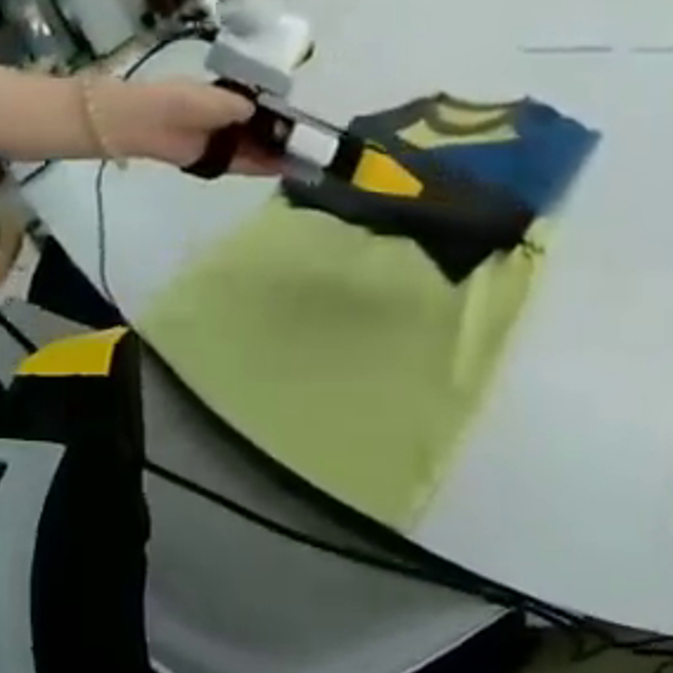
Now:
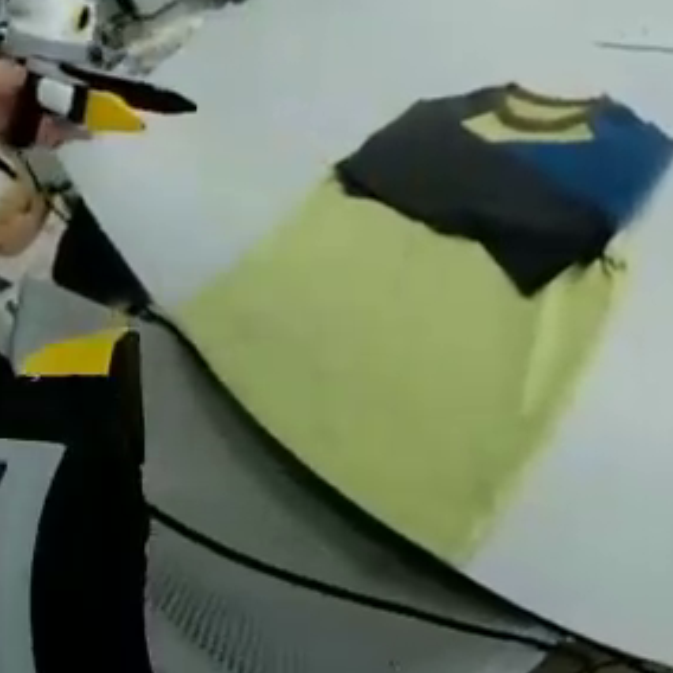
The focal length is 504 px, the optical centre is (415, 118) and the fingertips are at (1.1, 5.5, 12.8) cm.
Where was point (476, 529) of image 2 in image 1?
[417, 498]
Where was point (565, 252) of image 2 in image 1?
[488, 241]
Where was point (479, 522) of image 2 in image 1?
[420, 491]
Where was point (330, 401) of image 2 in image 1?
[280, 390]
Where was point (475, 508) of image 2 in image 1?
[415, 479]
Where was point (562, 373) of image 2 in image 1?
[488, 350]
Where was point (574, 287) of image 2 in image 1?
[497, 272]
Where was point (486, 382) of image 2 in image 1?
[419, 363]
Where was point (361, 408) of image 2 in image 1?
[308, 395]
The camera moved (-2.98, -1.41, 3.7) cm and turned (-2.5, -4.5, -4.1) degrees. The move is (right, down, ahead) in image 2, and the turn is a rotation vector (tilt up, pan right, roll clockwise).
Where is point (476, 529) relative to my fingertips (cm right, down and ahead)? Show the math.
Match in image 1: (417, 498)
Lens distortion: too large to triangulate
Depth by eye ~ 21.3 cm
Right of the camera ~ 3.4 cm
Down from the camera ~ 23.4 cm
From the fingertips = (right, down, depth) - fingertips = (3.4, 23.4, 21.3) - (1.1, 5.5, 12.8) = (2.3, 17.9, 8.5) cm
Between the fingers? no
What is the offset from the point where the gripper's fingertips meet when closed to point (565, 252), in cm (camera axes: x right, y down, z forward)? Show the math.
Match in image 1: (488, 241)
Lens distortion: too large to triangulate
Depth by eye ~ 36.1 cm
Right of the camera ~ 11.4 cm
Down from the camera ~ 10.2 cm
From the fingertips = (right, down, depth) - fingertips = (11.4, 10.2, 36.1) - (1.1, 5.5, 12.8) = (10.3, 4.7, 23.3) cm
Between the fingers? no
